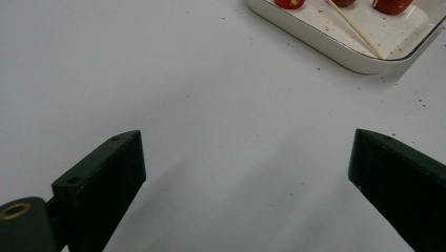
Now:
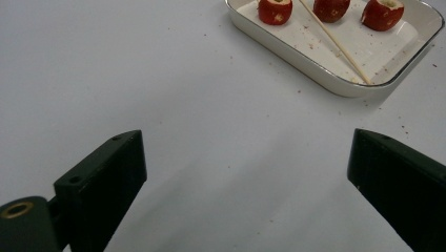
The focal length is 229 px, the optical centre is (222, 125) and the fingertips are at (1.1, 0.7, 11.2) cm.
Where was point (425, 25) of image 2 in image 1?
[435, 9]
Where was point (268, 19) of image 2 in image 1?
[284, 4]
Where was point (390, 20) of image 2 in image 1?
[402, 3]
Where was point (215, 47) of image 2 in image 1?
[233, 29]
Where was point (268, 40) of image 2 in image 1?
[286, 20]
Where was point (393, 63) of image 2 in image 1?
[407, 43]
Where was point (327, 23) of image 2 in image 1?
[341, 7]
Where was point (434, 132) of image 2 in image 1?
out of view
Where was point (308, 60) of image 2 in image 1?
[328, 37]
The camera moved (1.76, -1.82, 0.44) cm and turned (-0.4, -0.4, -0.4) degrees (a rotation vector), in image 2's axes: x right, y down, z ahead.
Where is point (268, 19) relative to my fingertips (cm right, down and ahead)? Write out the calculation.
Match in image 1: (284, 4)
Lens distortion: small
Corrected for the turn = (284, 4) rotated by (0.4, 0.4, 0.4) degrees = (287, 2)
Disparity in x = 287 − 268 = 19 px
Pixels from centre = 287 − 222 = 65 px
Depth = (focal length × move right − pixels from centre × move ahead) ÷ disparity = (229 × 1.76 − 65 × 0.44) ÷ 19 = (403.04 − 28.6) ÷ 19 = 374.44 ÷ 19 = 19.7 cm
Right of the camera ≈ 4.1 cm
Down from the camera ≈ -9.2 cm
From the fingertips = (right, down, depth) − fingertips = (4.1, -9.2, 19.7) − (1.1, 0.7, 11.2) = (3.0, -9.9, 8.5) cm
Between the fingers? no
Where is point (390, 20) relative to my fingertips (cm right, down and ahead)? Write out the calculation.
Match in image 1: (402, 3)
Lens distortion: small
Corrected for the turn = (402, 3) rotated by (0.4, 0.4, 0.4) degrees = (406, 2)
Disparity in y = 2 − 20 = -18 px
Pixels from centre = 2 − 125 = -123 px
Depth = (focal length × move down − pixels from centre × move ahead) ÷ disparity = (229 × (-1.82) − (-123) × 0.44) ÷ (-18) = (-416.78 − (-54.12)) ÷ (-18) = -362.66 ÷ (-18) = 20.1 cm
Right of the camera ≈ 15.0 cm
Down from the camera ≈ -9.4 cm
From the fingertips = (right, down, depth) − fingertips = (15.0, -9.4, 20.1) − (1.1, 0.7, 11.2) = (13.9, -10.1, 8.9) cm
Between the fingers? no
